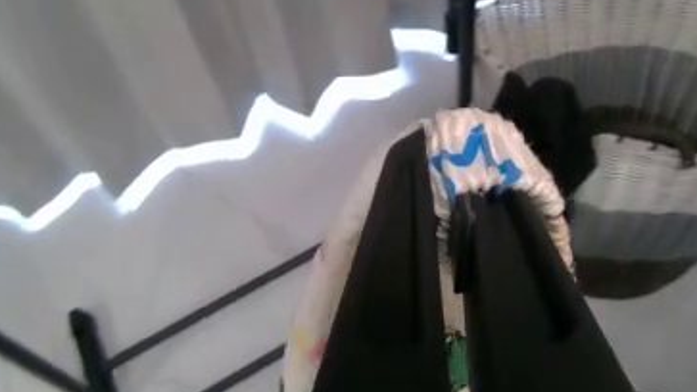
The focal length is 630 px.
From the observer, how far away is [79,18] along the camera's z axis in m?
1.058

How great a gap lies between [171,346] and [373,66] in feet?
2.389

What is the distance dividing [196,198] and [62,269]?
11.23 inches

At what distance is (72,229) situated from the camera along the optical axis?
4.265 ft

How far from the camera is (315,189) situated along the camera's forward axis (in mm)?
1298

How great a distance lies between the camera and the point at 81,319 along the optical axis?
3.850ft

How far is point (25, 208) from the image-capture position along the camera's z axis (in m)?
1.314

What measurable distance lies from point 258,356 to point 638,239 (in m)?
0.661

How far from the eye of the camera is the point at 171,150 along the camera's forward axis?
54.26 inches

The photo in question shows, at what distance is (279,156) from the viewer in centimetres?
134.8

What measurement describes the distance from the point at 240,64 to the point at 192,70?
10.9cm

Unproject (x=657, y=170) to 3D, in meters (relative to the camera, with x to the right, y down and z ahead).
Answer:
(0.377, -0.032, 0.744)

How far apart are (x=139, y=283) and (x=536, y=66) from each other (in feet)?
2.734

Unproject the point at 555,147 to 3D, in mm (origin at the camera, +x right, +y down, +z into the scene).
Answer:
(249, -59, 739)

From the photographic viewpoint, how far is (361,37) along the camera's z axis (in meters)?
1.351

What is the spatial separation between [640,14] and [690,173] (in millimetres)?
321

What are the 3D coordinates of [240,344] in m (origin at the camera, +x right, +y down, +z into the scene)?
(-0.189, 0.263, 1.146)

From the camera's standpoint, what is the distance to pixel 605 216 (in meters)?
0.858
